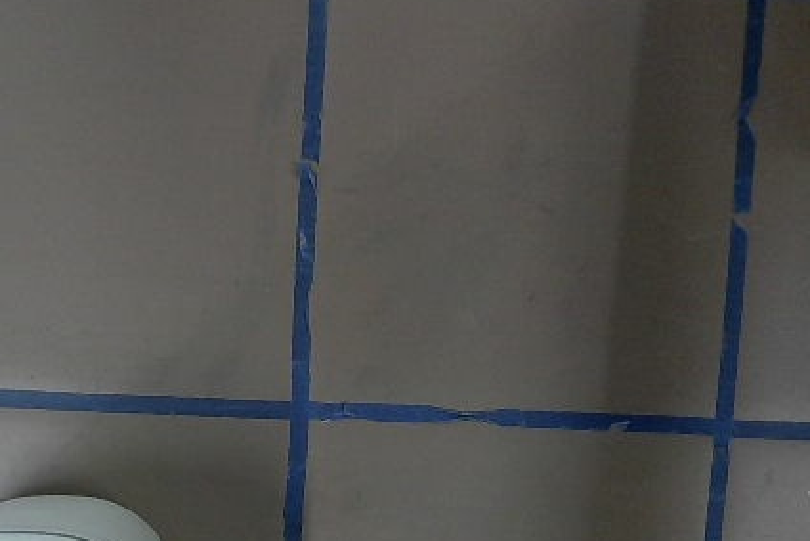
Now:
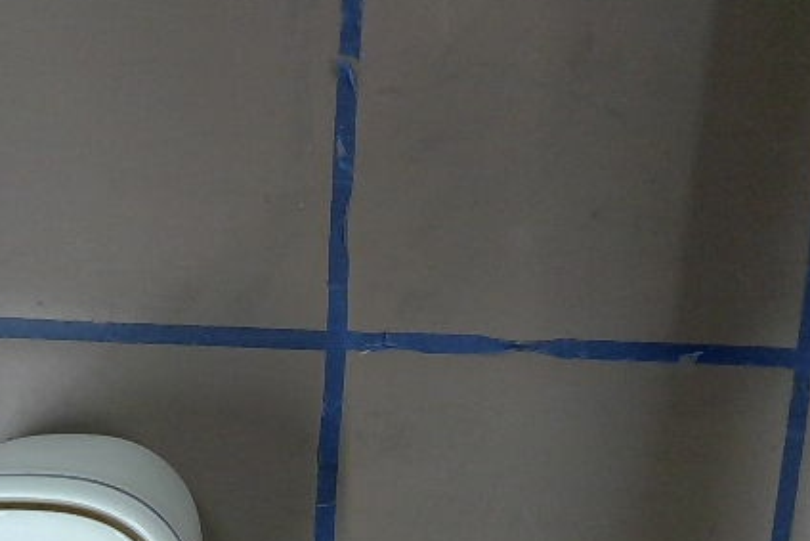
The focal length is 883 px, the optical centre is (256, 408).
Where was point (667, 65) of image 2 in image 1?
[591, 169]
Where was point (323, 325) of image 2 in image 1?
[288, 397]
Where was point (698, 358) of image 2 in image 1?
[627, 427]
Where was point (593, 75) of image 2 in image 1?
[525, 177]
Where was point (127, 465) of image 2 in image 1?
[107, 524]
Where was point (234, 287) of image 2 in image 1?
[207, 362]
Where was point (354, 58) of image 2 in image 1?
[314, 161]
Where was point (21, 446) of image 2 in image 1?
[12, 506]
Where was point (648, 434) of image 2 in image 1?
[584, 496]
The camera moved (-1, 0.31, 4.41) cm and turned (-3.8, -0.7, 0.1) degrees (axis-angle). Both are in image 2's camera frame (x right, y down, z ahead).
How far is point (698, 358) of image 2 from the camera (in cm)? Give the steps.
Match in image 1: (627, 427)
Lens distortion: small
Corrected for the turn = (627, 427) rotated by (3.8, 0.7, -0.1) degrees = (640, 368)
Parallax in x = 640 - 698 = -58 px
Pixels from centre = 640 - 256 = 384 px
Depth = (focal length * move right - pixels from centre * move ahead) / parallax = (883 * (-1) - 384 * 4.41) / (-58) = (-883 - 1693.44) / (-58) = -2576.44 / (-58) = 44.4 cm
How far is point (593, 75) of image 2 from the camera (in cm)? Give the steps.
Match in image 1: (525, 177)
Lens distortion: small
Corrected for the turn = (525, 177) rotated by (3.8, 0.7, -0.1) degrees = (542, 112)
Parallax in x = 542 - 593 = -51 px
Pixels from centre = 542 - 256 = 286 px
Depth = (focal length * move right - pixels from centre * move ahead) / parallax = (883 * (-1) - 286 * 4.41) / (-51) = (-883 - 1261.26) / (-51) = -2144.26 / (-51) = 42.0 cm
